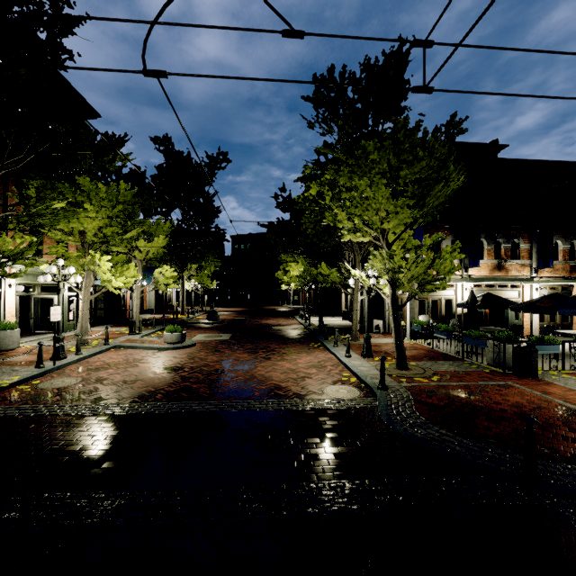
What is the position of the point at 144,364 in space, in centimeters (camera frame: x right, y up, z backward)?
(-522, -280, -1047)

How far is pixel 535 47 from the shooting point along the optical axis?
262ft

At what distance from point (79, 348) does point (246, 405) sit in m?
8.60

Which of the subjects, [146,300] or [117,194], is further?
[146,300]

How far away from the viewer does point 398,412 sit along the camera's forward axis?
251 inches

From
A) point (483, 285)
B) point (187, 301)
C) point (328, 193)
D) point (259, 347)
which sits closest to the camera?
point (328, 193)

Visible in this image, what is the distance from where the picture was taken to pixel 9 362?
33.8 feet

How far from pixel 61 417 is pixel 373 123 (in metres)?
10.5

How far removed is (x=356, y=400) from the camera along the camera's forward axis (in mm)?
7145

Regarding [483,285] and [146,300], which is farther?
[146,300]

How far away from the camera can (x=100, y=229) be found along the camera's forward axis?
1300 cm

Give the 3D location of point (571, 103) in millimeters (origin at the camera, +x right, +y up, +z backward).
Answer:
(78134, 50805, -79500)

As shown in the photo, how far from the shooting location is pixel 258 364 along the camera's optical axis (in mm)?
10703

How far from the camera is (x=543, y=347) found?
899cm

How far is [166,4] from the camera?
93.5 inches

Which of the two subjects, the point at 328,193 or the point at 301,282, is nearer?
the point at 328,193

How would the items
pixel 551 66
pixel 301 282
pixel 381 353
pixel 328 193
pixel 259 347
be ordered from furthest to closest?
1. pixel 551 66
2. pixel 301 282
3. pixel 259 347
4. pixel 381 353
5. pixel 328 193

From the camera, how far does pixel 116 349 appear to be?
13.1 meters

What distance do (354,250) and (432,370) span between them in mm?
7111

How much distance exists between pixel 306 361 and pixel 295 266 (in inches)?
665

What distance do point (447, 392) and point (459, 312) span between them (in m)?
9.83

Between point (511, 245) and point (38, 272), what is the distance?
25298 mm

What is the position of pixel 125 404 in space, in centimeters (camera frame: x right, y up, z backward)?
(-385, -276, -683)
